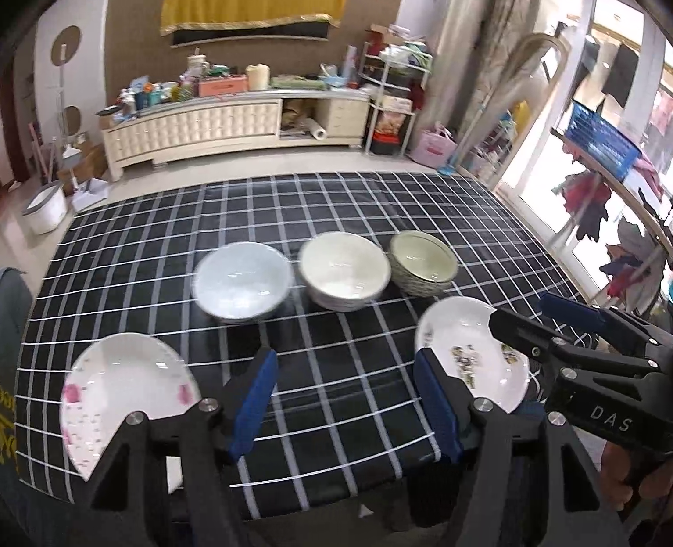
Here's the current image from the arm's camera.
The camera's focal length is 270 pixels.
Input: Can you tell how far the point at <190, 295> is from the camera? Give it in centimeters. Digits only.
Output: 32.9
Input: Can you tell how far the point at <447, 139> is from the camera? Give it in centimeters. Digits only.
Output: 164.2
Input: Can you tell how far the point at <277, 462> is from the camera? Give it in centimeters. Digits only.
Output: 21.4
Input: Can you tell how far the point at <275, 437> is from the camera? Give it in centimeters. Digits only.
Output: 23.2
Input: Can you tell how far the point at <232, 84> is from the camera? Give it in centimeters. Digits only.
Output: 116.3
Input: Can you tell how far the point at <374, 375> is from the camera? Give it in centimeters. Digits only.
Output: 29.6
